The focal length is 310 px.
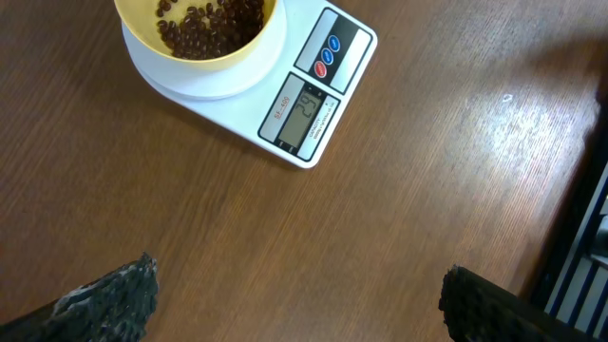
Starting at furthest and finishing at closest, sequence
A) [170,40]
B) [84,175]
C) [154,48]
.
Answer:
1. [84,175]
2. [170,40]
3. [154,48]

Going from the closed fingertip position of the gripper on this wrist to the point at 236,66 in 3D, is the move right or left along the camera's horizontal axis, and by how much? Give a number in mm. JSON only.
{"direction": "left", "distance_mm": 58}

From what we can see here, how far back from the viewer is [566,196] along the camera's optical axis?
326 mm

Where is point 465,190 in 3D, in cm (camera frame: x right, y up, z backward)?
(16.7, -1.9, -31.8)

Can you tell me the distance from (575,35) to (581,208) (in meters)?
0.19

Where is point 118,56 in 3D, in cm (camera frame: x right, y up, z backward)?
(-18.3, 11.3, -29.9)

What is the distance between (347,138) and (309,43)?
98 mm

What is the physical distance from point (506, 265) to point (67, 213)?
43.7 centimetres

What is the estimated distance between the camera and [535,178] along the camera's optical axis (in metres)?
0.32

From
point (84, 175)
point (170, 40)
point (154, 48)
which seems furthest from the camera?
point (84, 175)

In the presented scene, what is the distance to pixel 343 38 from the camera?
0.973 feet

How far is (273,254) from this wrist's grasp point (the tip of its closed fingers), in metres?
0.21

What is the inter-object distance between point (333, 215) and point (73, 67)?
0.954 feet

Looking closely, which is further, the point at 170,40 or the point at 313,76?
the point at 313,76

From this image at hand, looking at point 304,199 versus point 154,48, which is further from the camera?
point 304,199

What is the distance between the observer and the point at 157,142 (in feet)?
0.97

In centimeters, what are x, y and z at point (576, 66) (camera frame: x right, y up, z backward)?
(29.8, 11.6, -33.5)

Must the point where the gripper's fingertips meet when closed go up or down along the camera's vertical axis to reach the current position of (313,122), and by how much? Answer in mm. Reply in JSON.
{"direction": "up", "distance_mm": 81}

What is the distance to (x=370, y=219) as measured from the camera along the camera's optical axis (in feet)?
1.01

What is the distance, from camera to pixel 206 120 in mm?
302

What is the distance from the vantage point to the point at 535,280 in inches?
12.54

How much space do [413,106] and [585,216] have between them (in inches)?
8.13

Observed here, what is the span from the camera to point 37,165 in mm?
288

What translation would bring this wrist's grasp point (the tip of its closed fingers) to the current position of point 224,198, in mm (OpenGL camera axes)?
(-77, 8, -204)

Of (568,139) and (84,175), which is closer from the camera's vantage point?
(84,175)

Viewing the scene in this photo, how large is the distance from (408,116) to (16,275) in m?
0.40

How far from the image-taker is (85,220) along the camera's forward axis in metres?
0.29
